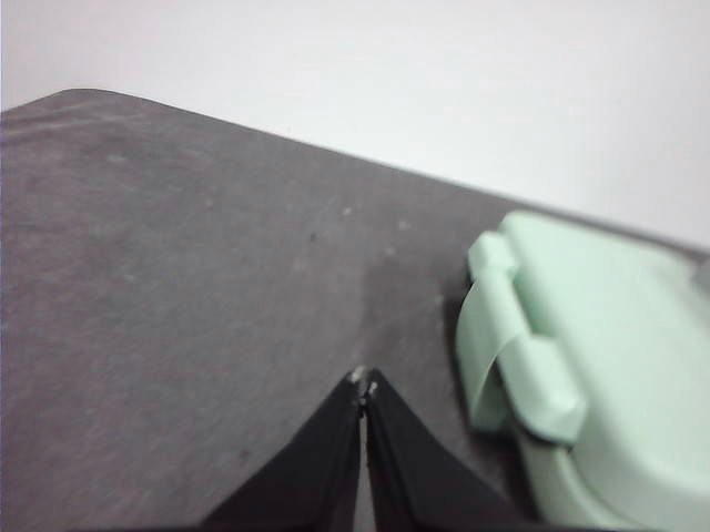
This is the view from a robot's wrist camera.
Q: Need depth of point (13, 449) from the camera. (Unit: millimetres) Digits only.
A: 222
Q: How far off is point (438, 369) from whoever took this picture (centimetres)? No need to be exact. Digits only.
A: 35
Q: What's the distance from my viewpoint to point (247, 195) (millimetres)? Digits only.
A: 514
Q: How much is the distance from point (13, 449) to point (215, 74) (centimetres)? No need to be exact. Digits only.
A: 56
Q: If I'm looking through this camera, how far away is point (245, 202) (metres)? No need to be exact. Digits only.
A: 0.50
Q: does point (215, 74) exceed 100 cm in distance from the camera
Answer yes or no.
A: No
